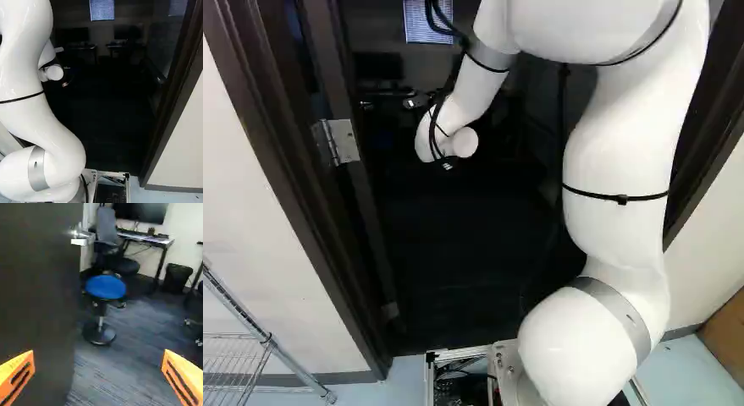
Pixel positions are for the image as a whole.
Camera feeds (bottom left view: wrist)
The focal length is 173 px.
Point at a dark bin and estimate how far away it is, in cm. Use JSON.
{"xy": [175, 277], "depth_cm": 259.8}
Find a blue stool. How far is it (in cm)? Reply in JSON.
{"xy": [105, 288], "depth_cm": 131.6}
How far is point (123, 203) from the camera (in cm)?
257.4
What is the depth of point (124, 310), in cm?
216.6
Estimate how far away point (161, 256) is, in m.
2.653
